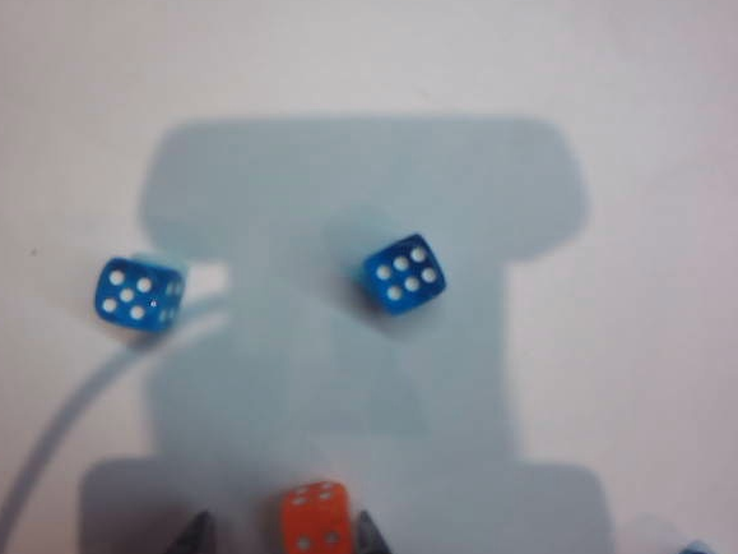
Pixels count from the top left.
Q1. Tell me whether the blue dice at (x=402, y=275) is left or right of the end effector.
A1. Confirmed: right.

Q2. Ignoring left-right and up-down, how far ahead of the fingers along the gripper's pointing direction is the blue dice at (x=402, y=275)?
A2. Something like 0.025 m.

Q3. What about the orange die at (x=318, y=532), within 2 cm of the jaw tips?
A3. Yes

